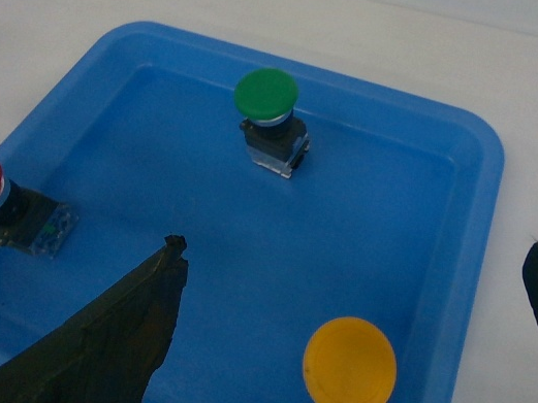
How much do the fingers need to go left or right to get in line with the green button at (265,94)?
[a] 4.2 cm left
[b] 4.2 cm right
a
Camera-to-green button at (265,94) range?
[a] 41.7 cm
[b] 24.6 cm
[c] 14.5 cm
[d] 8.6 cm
b
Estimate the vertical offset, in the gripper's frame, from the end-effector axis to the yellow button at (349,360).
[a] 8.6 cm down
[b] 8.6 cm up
a
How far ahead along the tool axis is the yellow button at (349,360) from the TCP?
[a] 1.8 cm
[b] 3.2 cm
b
